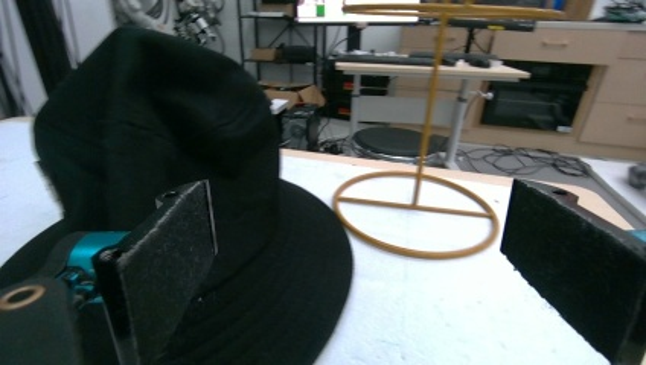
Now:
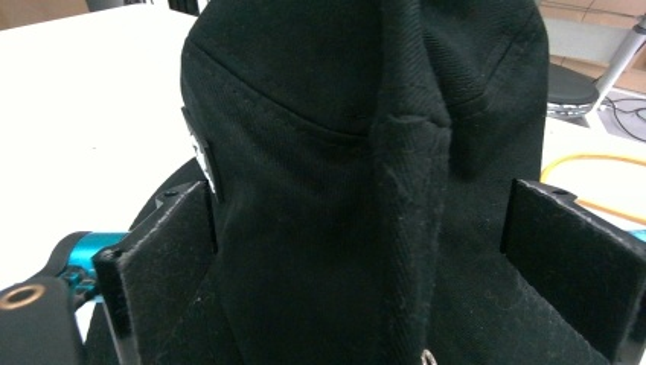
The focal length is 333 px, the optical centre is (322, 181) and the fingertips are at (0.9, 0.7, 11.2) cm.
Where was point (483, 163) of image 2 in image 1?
[237, 167]
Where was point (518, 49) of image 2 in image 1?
[250, 107]
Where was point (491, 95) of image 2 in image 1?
[229, 129]
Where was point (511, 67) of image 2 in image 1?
[245, 116]
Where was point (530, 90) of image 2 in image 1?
[255, 126]
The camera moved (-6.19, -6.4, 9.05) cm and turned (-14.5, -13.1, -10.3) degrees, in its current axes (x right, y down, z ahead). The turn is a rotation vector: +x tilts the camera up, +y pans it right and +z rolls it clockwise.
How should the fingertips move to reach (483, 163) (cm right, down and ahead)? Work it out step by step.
In image 1: (237, 167)
Lens distortion: small
Corrected for the turn = (237, 167) rotated by (14.5, 13.1, 10.3) degrees = (324, 73)
Parallax in x = 324 - 483 = -159 px
Pixels from centre = 324 - 322 = 2 px
Depth = (focal length * move right - pixels from centre * move ahead) / parallax = (333 * (-6.19) - 2 * 9.05) / (-159) = (-2061.27 - 18.1) / (-159) = -2079.37 / (-159) = 13.1 cm
Right of the camera = (x - centre x) * depth / focal length = (483 - 322) * 13.1 / 333 = 6.3 cm
Down from the camera = (y - centre y) * depth / focal length = (163 - 181) * 13.1 / 333 = -0.7 cm
Offset = (right, down, depth) - fingertips = (6.3, -0.7, 13.1) - (0.9, 0.7, 11.2) = (5.4, -1.4, 1.9) cm
Between the fingers? no
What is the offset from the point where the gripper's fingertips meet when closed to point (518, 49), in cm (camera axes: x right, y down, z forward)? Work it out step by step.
In image 1: (250, 107)
Lens distortion: small
Corrected for the turn = (250, 107) rotated by (14.5, 13.1, 10.3) degrees = (347, 8)
Parallax in x = 347 - 518 = -171 px
Pixels from centre = 347 - 322 = 25 px
Depth = (focal length * move right - pixels from centre * move ahead) / parallax = (333 * (-6.19) - 25 * 9.05) / (-171) = (-2061.27 - 226.25) / (-171) = -2287.52 / (-171) = 13.4 cm
Right of the camera = (x - centre x) * depth / focal length = (518 - 322) * 13.4 / 333 = 7.9 cm
Down from the camera = (y - centre y) * depth / focal length = (49 - 181) * 13.4 / 333 = -5.3 cm
Offset = (right, down, depth) - fingertips = (7.9, -5.3, 13.4) - (0.9, 0.7, 11.2) = (7.0, -6.0, 2.2) cm
Between the fingers? no
